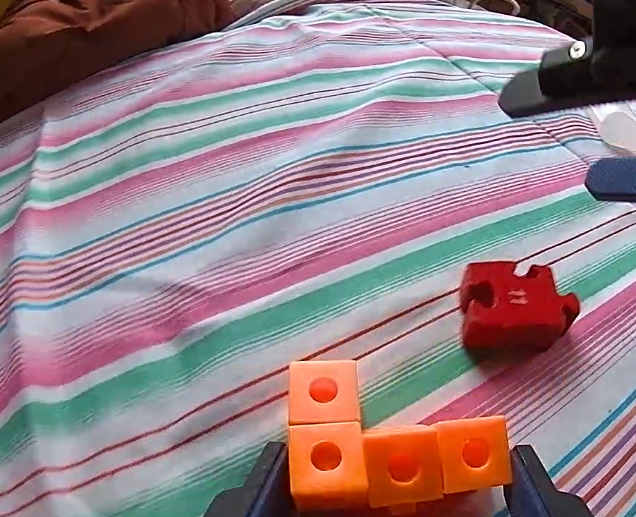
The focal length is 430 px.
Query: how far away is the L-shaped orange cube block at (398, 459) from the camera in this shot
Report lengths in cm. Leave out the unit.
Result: 10.0
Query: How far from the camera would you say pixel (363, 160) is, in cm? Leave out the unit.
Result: 22.6
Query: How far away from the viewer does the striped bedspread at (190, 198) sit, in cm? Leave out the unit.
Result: 20.4
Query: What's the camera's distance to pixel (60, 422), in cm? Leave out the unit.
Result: 12.4
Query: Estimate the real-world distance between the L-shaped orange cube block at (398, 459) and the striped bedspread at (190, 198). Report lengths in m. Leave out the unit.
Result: 0.155
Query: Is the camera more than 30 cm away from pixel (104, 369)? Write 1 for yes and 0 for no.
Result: 0
